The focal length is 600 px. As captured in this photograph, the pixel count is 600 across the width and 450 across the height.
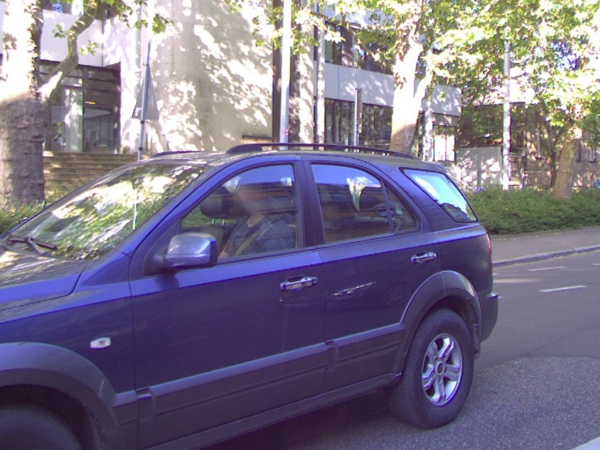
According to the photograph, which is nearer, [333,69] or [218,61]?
[218,61]

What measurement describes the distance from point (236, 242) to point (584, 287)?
7.33 m

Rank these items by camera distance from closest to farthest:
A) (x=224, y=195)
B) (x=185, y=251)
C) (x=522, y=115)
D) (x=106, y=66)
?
(x=224, y=195), (x=185, y=251), (x=106, y=66), (x=522, y=115)

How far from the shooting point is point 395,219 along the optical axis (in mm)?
3938

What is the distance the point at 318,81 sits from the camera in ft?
78.1

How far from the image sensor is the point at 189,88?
736 inches

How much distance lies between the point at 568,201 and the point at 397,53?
362 inches

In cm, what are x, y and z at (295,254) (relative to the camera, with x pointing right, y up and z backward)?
(-4, -21, -457)

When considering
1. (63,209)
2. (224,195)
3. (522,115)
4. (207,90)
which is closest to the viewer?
(224,195)

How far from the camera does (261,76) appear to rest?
20363 millimetres

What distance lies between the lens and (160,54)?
1861 centimetres

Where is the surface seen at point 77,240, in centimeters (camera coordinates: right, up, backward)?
(-101, -7, -266)

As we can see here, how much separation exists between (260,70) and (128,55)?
180 inches

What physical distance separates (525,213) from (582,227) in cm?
311

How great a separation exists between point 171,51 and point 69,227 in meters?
16.8

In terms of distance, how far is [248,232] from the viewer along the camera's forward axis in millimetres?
3520

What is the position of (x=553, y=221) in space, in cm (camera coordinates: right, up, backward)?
(752, 12, -1823)

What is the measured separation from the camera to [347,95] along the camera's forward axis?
99.7ft

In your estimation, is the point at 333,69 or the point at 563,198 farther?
the point at 333,69

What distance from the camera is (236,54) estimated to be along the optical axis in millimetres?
19653

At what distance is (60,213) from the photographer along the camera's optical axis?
3195mm

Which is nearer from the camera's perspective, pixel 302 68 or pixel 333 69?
pixel 302 68

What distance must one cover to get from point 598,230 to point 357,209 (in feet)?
54.9
